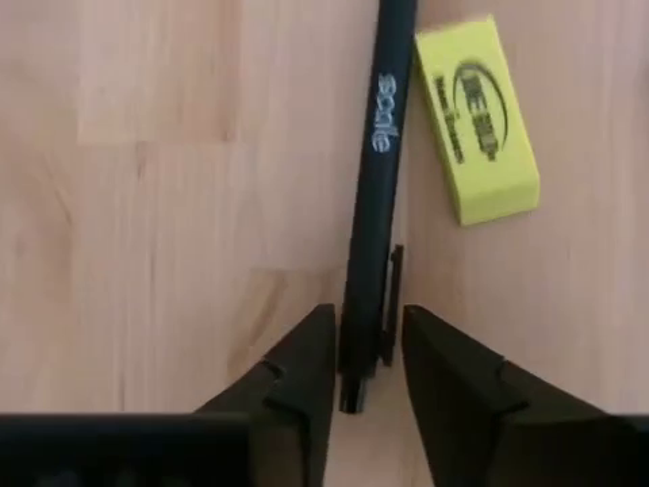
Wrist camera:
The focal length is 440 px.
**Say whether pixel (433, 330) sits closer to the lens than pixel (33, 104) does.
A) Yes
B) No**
A

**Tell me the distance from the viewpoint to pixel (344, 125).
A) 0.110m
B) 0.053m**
A

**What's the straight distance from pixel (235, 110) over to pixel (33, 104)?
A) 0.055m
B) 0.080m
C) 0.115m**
A

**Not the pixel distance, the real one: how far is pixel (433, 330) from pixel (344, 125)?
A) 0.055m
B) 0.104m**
A

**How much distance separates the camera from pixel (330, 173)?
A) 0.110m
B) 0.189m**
A

